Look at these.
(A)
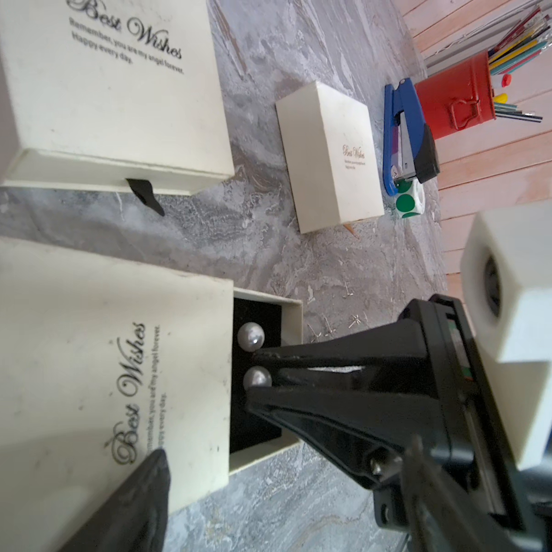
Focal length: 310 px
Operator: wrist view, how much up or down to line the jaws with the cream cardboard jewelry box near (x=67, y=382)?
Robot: Up 2.8 centimetres
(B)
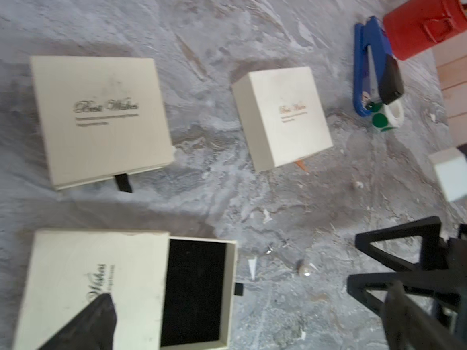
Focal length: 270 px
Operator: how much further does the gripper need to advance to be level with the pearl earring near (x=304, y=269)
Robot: Approx. 14.3 centimetres
